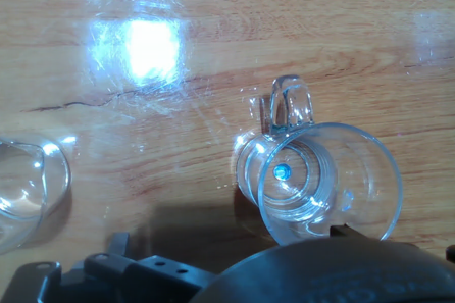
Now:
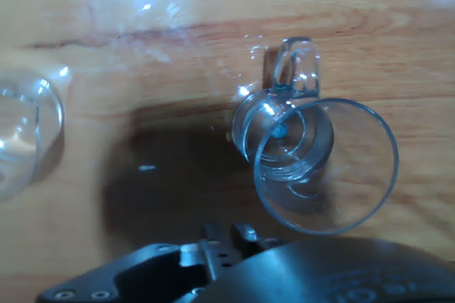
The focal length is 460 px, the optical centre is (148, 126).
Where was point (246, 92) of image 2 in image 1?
[246, 138]
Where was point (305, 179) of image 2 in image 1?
[316, 218]
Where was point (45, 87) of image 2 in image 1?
[51, 144]
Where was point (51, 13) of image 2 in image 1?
[54, 77]
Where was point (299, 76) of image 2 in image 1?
[293, 112]
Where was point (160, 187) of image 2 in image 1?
[170, 240]
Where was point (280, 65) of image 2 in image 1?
[274, 106]
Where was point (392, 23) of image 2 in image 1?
[378, 63]
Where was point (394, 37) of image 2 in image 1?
[382, 75]
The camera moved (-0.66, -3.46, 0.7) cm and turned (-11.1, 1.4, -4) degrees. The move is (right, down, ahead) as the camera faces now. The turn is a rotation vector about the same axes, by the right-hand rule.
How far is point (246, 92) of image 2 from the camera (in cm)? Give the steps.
In image 1: (246, 138)
Lens distortion: small
With the camera's turn undone = (246, 138) rotated by (11.1, -1.4, 4) degrees = (237, 55)
Parallax in y = 55 - 92 = -37 px
Pixels from centre = 55 - 126 = -71 px
Depth = (focal length * move down - pixels from centre * move ahead) / parallax = (460 * (-3.46) - (-71) * 0.7) / (-37) = (-1591.6 - (-49.7)) / (-37) = -1541.9 / (-37) = 41.7 cm
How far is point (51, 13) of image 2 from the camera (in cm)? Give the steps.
In image 1: (54, 77)
Lens distortion: small
With the camera's turn undone = (54, 77) rotated by (11.1, -1.4, 4) degrees = (45, -24)
Parallax in y = -24 - 13 = -37 px
Pixels from centre = -24 - 126 = -150 px
Depth = (focal length * move down - pixels from centre * move ahead) / parallax = (460 * (-3.46) - (-150) * 0.7) / (-37) = (-1591.6 - (-105)) / (-37) = -1486.6 / (-37) = 40.2 cm
